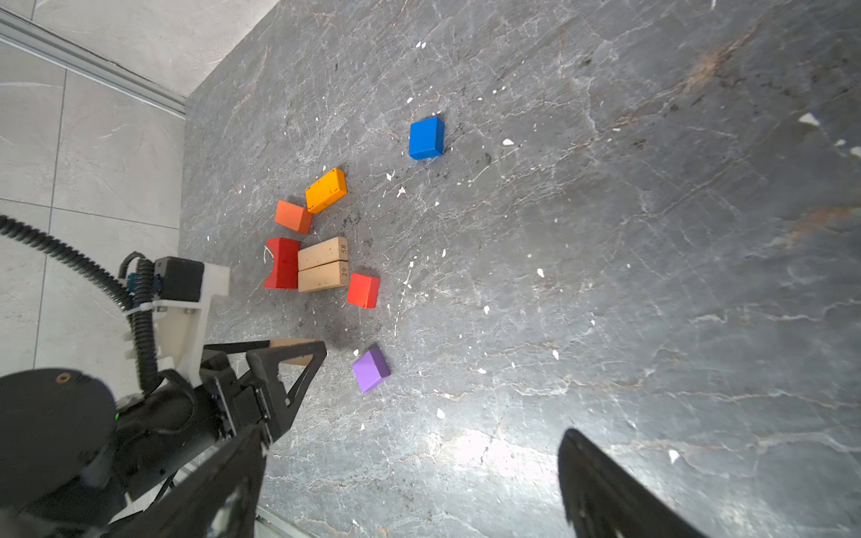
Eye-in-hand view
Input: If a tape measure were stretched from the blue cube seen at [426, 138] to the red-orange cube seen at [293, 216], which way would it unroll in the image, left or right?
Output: Left.
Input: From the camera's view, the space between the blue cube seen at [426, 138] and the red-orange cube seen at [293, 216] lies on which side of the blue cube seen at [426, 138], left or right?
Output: Left.
